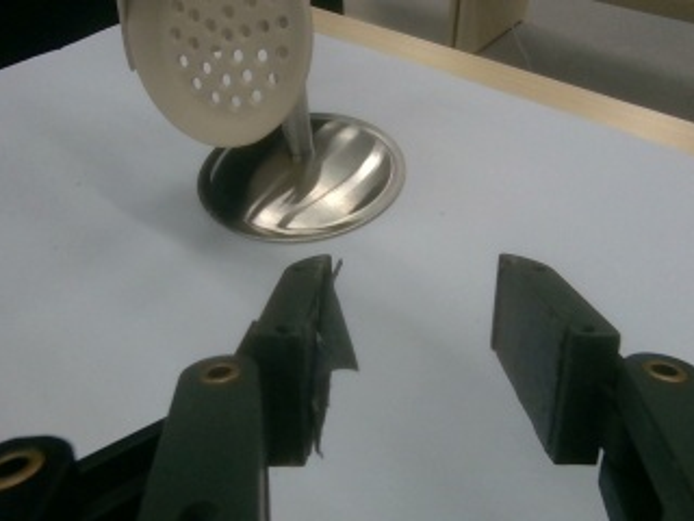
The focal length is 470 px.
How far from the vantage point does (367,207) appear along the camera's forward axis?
0.31m

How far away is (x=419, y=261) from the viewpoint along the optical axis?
28.1 cm

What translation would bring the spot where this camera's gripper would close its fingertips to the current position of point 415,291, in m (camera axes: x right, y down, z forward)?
(0.024, 0.011, 0.154)

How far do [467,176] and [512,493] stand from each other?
0.21 meters

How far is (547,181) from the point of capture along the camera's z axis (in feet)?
1.07

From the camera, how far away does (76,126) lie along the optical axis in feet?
1.26

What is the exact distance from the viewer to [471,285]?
267mm

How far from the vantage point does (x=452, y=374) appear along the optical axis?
0.23 meters

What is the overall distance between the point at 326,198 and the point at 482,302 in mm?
122

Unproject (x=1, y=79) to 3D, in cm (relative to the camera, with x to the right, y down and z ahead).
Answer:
(-30.8, -16.2, 43.5)

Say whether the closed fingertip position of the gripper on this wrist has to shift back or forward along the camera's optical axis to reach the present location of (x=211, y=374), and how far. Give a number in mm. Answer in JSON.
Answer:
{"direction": "back", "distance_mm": 41}

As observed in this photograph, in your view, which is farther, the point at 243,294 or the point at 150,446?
the point at 243,294

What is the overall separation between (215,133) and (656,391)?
250mm

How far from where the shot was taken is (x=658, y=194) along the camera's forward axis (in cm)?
31.3

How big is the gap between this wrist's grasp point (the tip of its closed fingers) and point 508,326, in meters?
0.03

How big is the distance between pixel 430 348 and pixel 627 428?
0.592ft

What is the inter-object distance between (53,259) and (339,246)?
0.564ft

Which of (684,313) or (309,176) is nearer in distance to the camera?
(684,313)

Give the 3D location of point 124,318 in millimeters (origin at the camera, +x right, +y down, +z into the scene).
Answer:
(-120, 31, 261)

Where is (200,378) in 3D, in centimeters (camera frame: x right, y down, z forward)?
(-2.1, 1.7, 6.9)

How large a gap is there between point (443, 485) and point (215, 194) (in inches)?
8.69

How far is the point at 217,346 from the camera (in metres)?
0.25

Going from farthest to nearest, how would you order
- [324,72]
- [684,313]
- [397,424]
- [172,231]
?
[324,72] > [172,231] > [684,313] > [397,424]

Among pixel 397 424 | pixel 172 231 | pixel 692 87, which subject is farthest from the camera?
pixel 692 87

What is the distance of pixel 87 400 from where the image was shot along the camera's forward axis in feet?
0.76

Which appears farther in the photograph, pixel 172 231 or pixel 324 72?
pixel 324 72

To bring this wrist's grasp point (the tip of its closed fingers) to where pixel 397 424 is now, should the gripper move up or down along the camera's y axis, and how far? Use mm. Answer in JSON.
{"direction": "down", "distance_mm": 69}
